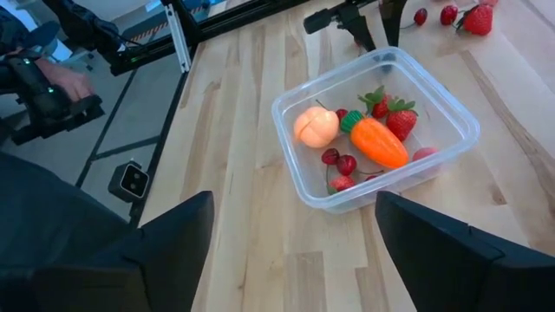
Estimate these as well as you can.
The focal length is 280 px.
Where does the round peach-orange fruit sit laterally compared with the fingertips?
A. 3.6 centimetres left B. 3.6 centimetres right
B
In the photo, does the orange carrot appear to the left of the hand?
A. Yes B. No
B
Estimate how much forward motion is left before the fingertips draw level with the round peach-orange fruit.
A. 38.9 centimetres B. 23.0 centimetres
B
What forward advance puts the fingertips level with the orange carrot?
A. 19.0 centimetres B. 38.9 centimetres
A
